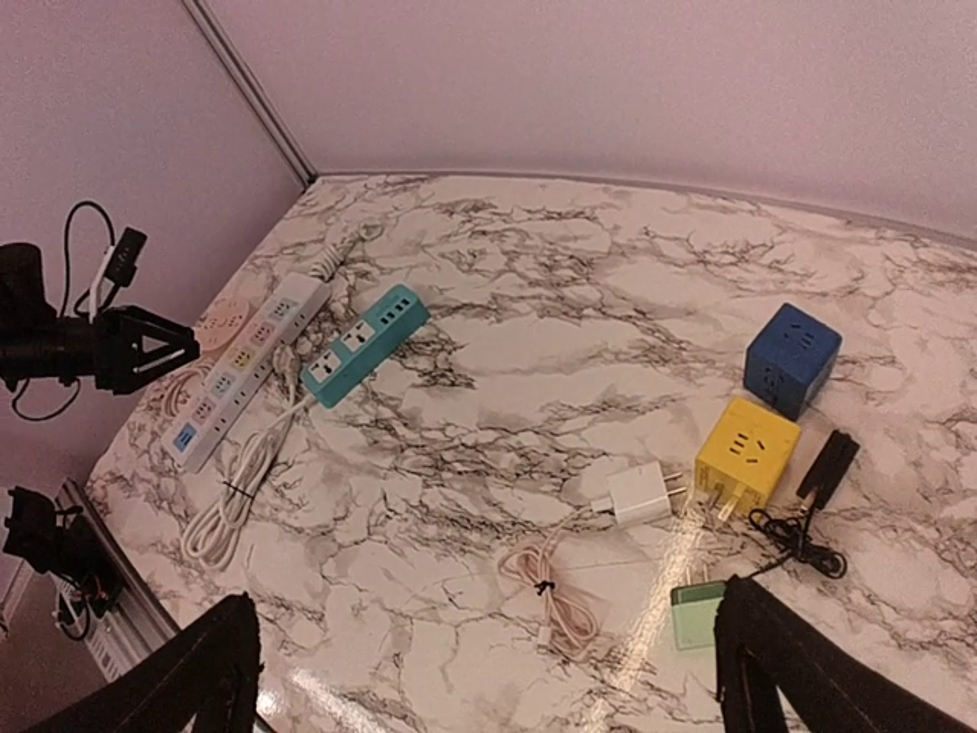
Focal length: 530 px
(1) Is the yellow cube near (748,449) inside 50 cm of the manipulator's finger tips?
Solution: yes
(2) remaining fingertip advance to the white charger near (634,495)? Tell me briefly.
Solution: Estimated 22.8 cm.
(3) How much more must the gripper move forward for its fingers to be level with the blue cube near (793,356)? Tell me briefly.
Solution: Approximately 25.4 cm.
(4) sideways move needed to align with the blue cube near (793,356)? Tell me briefly.
Solution: My estimate is 23.9 cm to the right.
(5) sideways offset the white charger near (634,495) vs gripper
Tell me briefly.
Solution: Probably 11.7 cm to the right.
